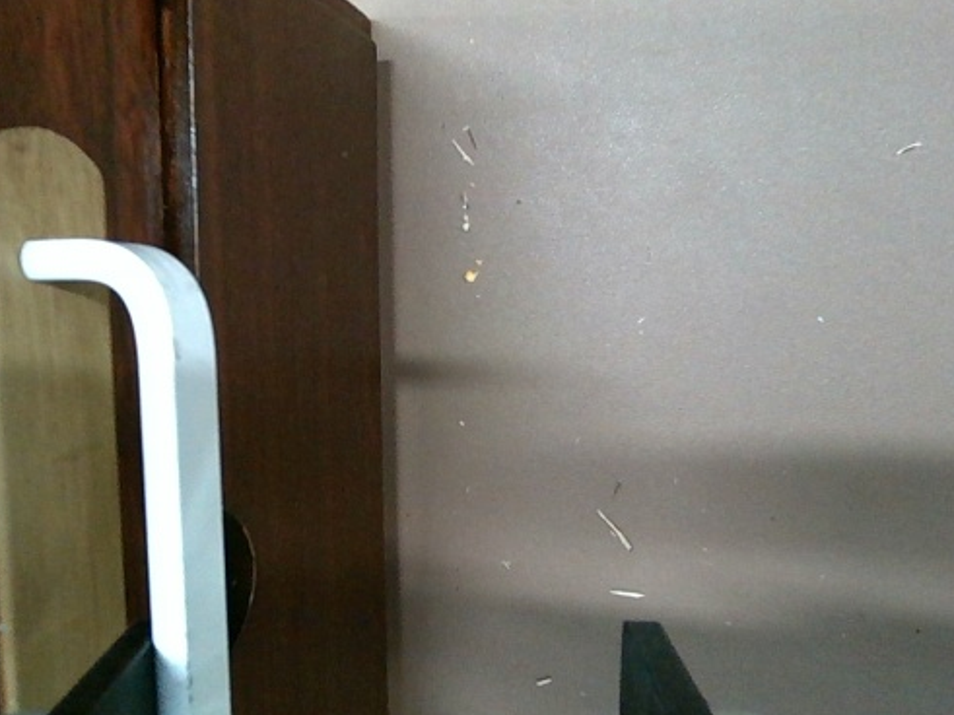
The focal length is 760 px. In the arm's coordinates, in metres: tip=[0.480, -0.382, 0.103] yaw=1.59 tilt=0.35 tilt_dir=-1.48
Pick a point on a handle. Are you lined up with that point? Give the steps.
Handle: at (185, 521)
Going straight down, the gripper lands at: (528, 493)
Offset right in the image ≈ -0.022 m
Offset up in the image ≈ 0.036 m, after correcting for the viewing angle (in raw pixels, the point is below the landing spot)
Image right, in the arm's axes = (cos(yaw), sin(yaw)) = (cos(1.59), sin(1.59)) = (-0.019, 1.000)
Image up, in the arm's axes = (-sin(yaw), cos(yaw)) = (-1.000, -0.019)
Move = offset right × image right + offset up × image up = -0.022 × (-0.019, 1.000) + 0.036 × (-1.000, -0.019) = (-0.036, -0.023) m
Target = tip + move = (0.480, -0.382) + (-0.036, -0.023) = (0.444, -0.405) m
Length of the move = √((-0.036)² + (-0.023)²) = 0.043 m
Lined up (within 0.02 m)? 0.043 ≥ 0.02, so no
